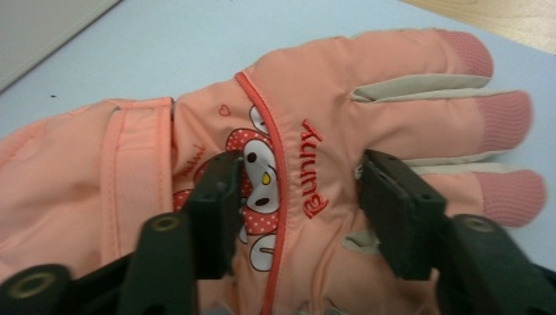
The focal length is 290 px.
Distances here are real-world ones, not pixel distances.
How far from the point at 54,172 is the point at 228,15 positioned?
149 mm

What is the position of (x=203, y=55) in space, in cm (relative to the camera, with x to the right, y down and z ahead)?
(-4.6, -6.4, 17.9)

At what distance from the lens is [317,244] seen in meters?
0.091

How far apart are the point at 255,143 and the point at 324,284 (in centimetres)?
4.9

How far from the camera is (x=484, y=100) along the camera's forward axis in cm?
9.9

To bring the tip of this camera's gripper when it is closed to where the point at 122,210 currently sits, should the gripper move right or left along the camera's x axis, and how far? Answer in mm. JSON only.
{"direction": "left", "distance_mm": 57}

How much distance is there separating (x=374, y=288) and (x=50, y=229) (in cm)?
10.5

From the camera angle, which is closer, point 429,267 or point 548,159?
point 429,267

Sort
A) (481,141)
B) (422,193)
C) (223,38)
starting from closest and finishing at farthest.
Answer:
(422,193), (481,141), (223,38)

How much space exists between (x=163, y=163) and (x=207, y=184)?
2.2 cm

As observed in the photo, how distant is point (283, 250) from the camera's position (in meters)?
0.089

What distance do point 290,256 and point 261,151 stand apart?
0.034 meters

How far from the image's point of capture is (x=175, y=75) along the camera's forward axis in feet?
0.571

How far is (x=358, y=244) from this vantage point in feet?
0.305

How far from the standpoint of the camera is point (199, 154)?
95mm

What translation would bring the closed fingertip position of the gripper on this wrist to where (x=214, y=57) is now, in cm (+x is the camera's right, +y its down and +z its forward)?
(-4.8, -6.9, 6.6)

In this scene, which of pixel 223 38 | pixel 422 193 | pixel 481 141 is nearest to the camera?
pixel 422 193

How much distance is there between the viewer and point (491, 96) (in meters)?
0.100

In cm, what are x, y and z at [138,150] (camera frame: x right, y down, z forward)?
(-4.4, -0.2, 9.1)

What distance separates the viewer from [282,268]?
88 mm

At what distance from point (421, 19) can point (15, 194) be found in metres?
0.218

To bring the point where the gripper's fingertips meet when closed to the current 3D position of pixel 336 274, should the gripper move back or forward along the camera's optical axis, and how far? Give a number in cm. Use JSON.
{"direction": "back", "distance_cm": 2.4}

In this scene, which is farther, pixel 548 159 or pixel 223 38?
pixel 223 38

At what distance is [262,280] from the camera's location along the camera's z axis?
8.9cm

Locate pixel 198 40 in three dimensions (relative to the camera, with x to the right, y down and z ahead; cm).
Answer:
(-5.2, -7.7, 18.6)

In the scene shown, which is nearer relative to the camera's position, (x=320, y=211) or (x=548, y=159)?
(x=320, y=211)

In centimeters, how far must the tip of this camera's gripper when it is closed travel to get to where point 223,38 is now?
11.9
